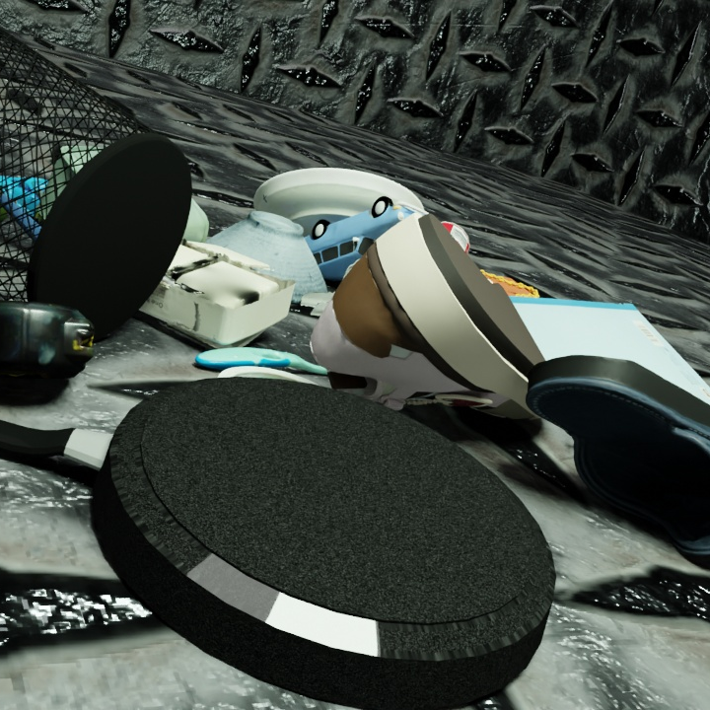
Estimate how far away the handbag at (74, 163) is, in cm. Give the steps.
Opposite edges: (42, 196), (210, 223)
True size: about 14.7 cm
Size in the image = sqrt((210 - 42)^2 + (223 - 196)^2) = 170 px
Focal length: about 900 px
Distance from the camera = focal length * true size / size in the image = 900 * 14.7 / 170 = 77.8 cm
